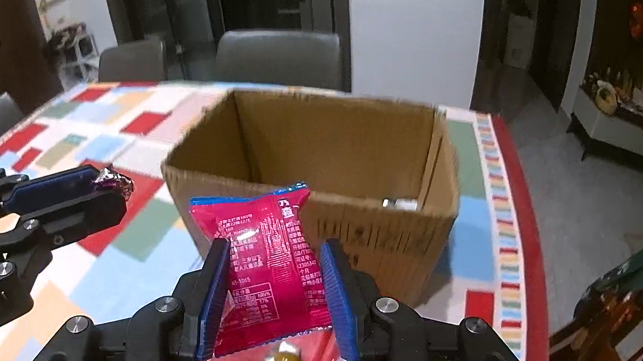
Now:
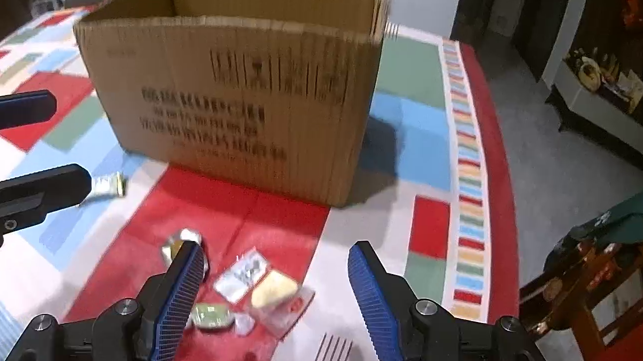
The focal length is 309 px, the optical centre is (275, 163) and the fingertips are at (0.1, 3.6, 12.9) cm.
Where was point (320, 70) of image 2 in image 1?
[411, 236]
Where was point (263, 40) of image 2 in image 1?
[368, 216]
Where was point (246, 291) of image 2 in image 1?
out of view
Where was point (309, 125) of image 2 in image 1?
[394, 266]
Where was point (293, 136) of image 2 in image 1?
[380, 273]
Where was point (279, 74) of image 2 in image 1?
[377, 238]
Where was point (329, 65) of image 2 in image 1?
[418, 233]
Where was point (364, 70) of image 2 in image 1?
[444, 233]
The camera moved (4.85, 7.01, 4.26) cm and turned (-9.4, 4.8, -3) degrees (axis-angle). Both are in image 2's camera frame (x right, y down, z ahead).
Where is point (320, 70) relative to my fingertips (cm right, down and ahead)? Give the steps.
In image 1: (411, 236)
Lens distortion: too large to triangulate
Depth ~ 15.8 cm
Right of the camera ~ 2.4 cm
Down from the camera ~ -4.9 cm
Offset = (right, down, depth) - fingertips = (2.4, -4.9, 15.8) - (0.1, 3.6, 12.9) = (2.3, -8.5, 2.9) cm
Between the fingers? no
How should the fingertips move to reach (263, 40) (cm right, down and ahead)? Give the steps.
In image 1: (368, 216)
Lens distortion: too large to triangulate
Depth ~ 15.5 cm
Right of the camera ~ -0.7 cm
Down from the camera ~ -6.5 cm
Offset = (right, down, depth) - fingertips = (-0.7, -6.5, 15.5) - (0.1, 3.6, 12.9) = (-0.8, -10.1, 2.6) cm
Between the fingers? no
